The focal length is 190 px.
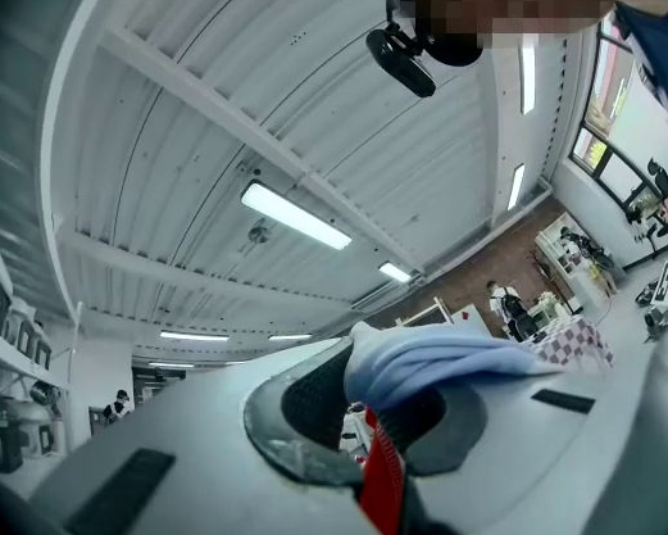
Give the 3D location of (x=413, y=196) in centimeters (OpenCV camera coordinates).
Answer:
(105.2, -93.7, 231.5)

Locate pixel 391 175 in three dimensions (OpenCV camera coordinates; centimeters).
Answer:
(63.0, -102.8, 192.6)

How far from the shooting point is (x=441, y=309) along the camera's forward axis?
3.795m

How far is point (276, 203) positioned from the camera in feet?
4.639

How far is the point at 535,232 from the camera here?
3.119m

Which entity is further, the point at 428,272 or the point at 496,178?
the point at 428,272

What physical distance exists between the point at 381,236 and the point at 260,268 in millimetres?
1740

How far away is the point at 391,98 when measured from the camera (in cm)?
120.3

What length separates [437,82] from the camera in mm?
1097

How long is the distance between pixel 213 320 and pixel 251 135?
11.971ft

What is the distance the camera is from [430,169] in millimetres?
1985

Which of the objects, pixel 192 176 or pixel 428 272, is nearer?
pixel 192 176

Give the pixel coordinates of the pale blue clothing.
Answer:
[444, 358]

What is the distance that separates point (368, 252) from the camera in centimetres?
315.9

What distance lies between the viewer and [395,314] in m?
5.010

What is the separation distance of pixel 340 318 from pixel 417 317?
2.388m

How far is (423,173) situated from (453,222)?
5.522 ft
